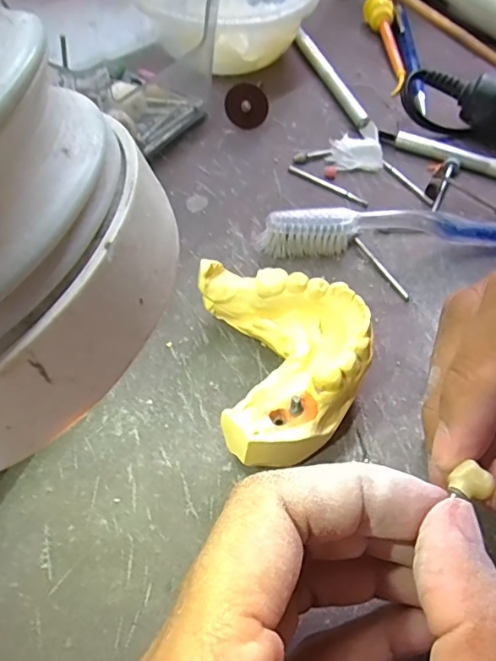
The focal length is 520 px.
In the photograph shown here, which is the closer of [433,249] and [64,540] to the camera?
[64,540]

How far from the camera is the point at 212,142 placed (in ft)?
0.898

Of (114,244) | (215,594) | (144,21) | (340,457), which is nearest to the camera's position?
(114,244)

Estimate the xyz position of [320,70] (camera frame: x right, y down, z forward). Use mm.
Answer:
(43, -154, 308)

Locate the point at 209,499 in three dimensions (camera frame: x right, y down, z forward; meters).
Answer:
(-0.013, 0.055, 0.170)

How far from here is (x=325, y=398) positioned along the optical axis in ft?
0.540

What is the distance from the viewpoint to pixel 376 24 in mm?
337

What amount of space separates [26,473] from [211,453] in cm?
6.1

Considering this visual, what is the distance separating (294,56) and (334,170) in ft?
0.371

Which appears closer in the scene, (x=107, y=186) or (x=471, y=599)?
(x=107, y=186)

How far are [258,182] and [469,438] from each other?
17.6 centimetres

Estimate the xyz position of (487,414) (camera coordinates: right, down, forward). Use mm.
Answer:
(54, 19, 117)

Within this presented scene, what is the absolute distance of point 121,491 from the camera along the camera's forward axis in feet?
0.558

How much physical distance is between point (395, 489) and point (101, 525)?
0.097m

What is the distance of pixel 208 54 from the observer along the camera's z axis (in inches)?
10.34

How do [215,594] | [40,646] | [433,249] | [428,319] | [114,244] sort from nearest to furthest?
[114,244] < [215,594] < [40,646] < [428,319] < [433,249]

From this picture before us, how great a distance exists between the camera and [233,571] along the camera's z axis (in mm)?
94

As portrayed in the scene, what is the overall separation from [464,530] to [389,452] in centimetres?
7.3

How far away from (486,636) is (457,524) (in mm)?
21

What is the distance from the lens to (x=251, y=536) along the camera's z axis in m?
0.099

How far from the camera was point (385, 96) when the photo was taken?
300 millimetres

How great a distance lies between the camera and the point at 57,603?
15.2 cm

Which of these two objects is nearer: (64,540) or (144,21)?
(64,540)
